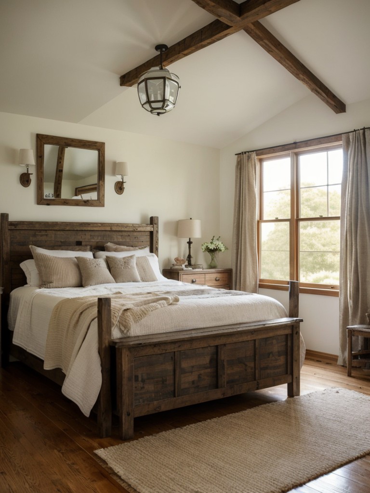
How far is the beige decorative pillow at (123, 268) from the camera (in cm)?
464.8
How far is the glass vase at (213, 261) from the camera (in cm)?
614.8
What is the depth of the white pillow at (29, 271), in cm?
446.5
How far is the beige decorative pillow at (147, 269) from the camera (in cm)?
485.9
